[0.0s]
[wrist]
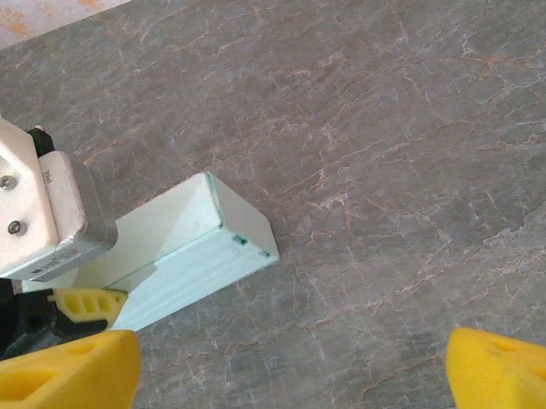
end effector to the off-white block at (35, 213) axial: 5 cm
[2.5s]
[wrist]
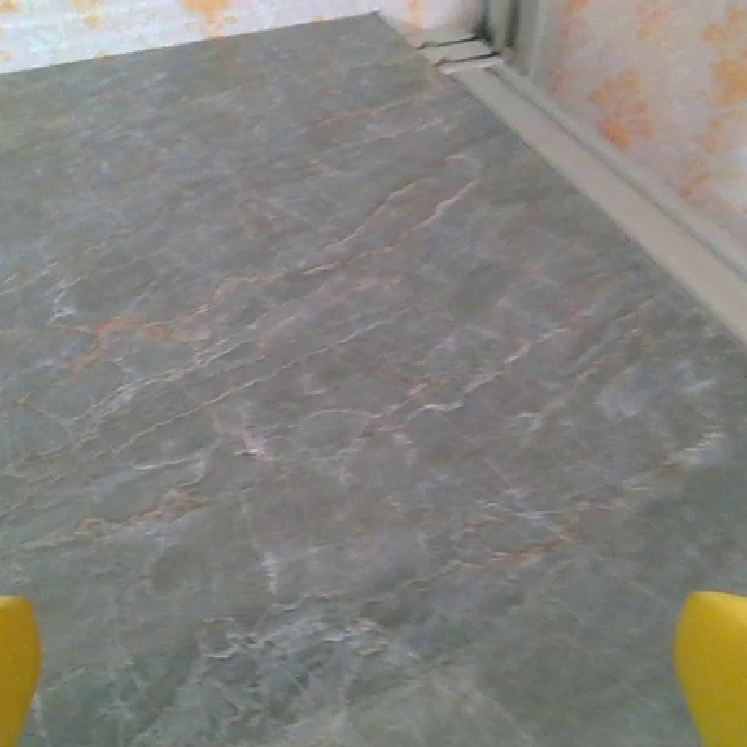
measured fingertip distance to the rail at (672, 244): 25 cm
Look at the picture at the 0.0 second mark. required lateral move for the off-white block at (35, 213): left
